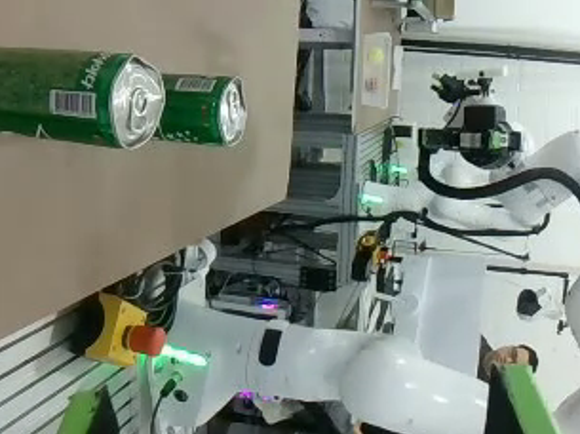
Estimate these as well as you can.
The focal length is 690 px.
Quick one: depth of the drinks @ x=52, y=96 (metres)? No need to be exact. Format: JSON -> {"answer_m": 0.35}
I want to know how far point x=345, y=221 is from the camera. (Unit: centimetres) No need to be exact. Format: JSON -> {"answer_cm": 265}
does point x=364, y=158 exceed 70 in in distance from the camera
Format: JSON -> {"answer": true}
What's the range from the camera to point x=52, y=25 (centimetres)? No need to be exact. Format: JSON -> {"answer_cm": 48}
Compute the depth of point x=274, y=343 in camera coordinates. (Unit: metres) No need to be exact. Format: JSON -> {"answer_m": 0.98}
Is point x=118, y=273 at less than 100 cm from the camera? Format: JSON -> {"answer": true}
